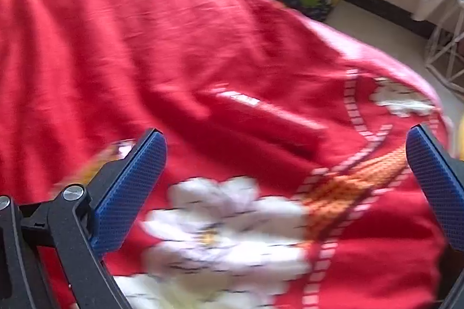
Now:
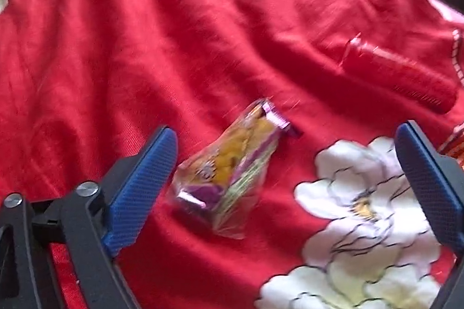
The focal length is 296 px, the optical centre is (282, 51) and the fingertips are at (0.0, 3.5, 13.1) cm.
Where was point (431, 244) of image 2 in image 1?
[271, 277]
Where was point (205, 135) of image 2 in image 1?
[84, 166]
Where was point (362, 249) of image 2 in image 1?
[188, 269]
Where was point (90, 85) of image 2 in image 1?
[16, 124]
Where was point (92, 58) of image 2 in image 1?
[20, 103]
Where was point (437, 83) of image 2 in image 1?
[297, 126]
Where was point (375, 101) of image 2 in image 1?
[234, 144]
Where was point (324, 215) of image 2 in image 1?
[164, 237]
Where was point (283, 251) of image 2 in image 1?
[127, 259]
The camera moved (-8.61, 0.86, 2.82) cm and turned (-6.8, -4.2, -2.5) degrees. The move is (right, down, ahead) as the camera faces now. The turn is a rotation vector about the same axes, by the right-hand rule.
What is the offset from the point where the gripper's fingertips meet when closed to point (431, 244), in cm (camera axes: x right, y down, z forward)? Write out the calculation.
Match in image 1: (271, 277)
Lens distortion: too large to triangulate
Estimated depth ≈ 12.5 cm
Right of the camera ≈ 8.4 cm
Down from the camera ≈ 10.9 cm
From the fingertips = (right, down, depth) − fingertips = (8.4, 10.9, 12.5) − (0.0, 3.5, 13.1) = (8.4, 7.4, -0.6) cm
Would the fingertips close on that exact spot? no
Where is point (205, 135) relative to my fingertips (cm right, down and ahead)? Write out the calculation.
Match in image 1: (84, 166)
Lens distortion: too large to triangulate
Estimated depth ≈ 14.5 cm
Right of the camera ≈ -4.0 cm
Down from the camera ≈ 4.3 cm
From the fingertips = (right, down, depth) − fingertips = (-4.0, 4.3, 14.5) − (0.0, 3.5, 13.1) = (-4.0, 0.8, 1.4) cm
Would the fingertips close on that exact spot? maybe
